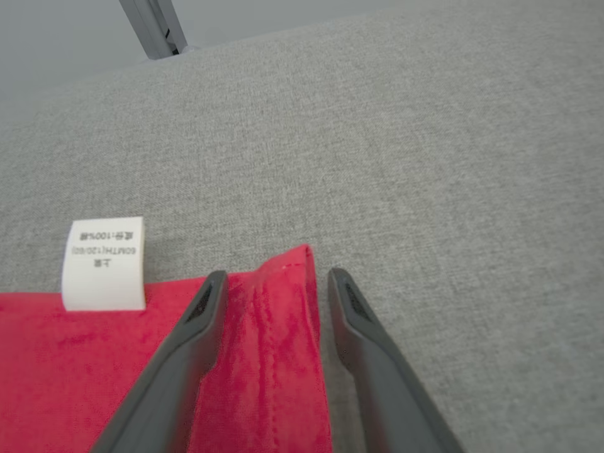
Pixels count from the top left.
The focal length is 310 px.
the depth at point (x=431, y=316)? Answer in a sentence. Point (x=431, y=316) appears at a camera distance of 9.7 centimetres.
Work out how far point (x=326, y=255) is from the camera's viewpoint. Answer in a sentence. In camera coordinates, point (x=326, y=255) has a depth of 11.0 centimetres.
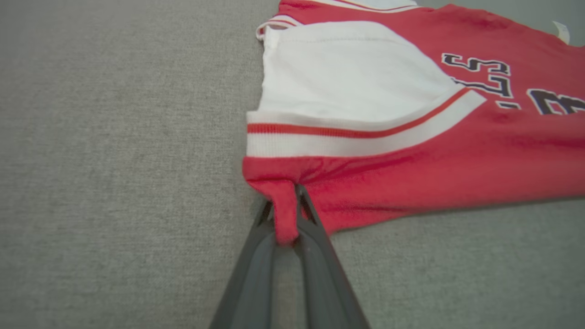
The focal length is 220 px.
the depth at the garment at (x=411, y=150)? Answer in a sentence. The garment at (x=411, y=150) appears at a camera distance of 11.9 centimetres.
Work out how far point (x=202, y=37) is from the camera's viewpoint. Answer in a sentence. In camera coordinates, point (x=202, y=37) has a depth of 17.7 centimetres.
